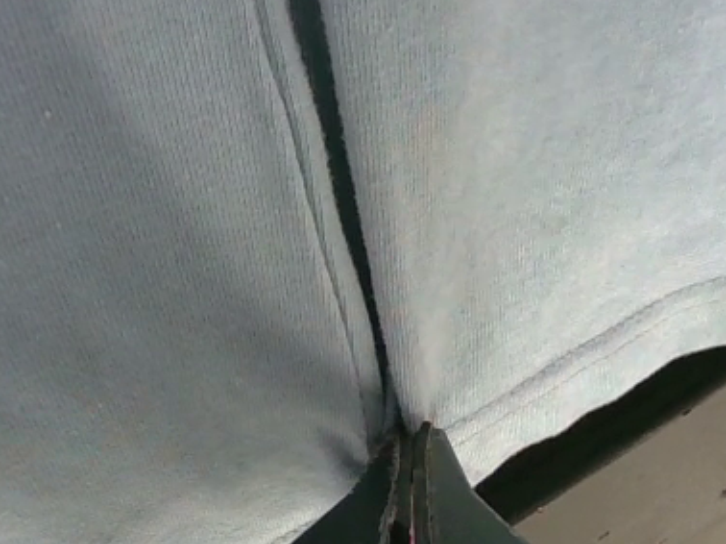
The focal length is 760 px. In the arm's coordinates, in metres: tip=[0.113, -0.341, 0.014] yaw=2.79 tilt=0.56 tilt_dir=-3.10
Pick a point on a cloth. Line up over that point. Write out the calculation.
Cloth: at (563, 143)
Where the gripper would land: (402, 438)
Error right in the image ≈ 0.032 m
Error up in the image ≈ 0.054 m
Image right, in the arm's axes = (cos(yaw), sin(yaw)) = (cos(2.79), sin(2.79)) = (-0.939, 0.344)
Image up, in the arm's axes = (-sin(yaw), cos(yaw)) = (-0.344, -0.939)
Move = error right × image right + error up × image up = 0.032 × (-0.939, 0.344) + 0.054 × (-0.344, -0.939) = (-0.049, -0.040) m
New position = tip + move = (0.113, -0.341) + (-0.049, -0.040) = (0.064, -0.381) m
Length of the move = √((-0.049)² + (-0.040)²) = 0.063 m
Lined up before the move (within 0.02 m)? 0.063 ≥ 0.02, so no
